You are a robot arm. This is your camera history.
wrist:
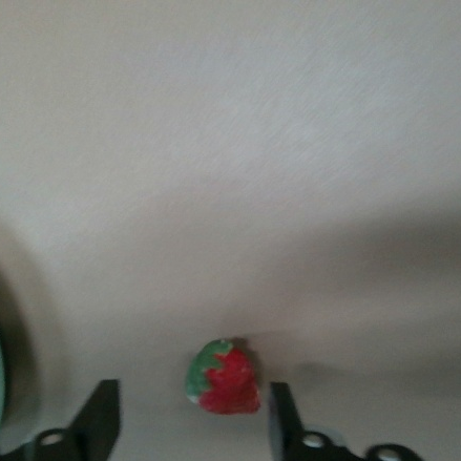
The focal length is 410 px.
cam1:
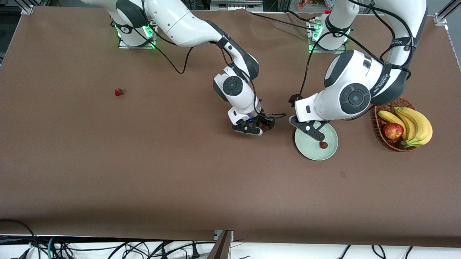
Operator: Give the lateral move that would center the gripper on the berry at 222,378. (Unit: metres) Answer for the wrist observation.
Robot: 0.011 metres to the right
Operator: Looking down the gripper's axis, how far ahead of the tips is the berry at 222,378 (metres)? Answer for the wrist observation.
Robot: Approximately 0.009 metres
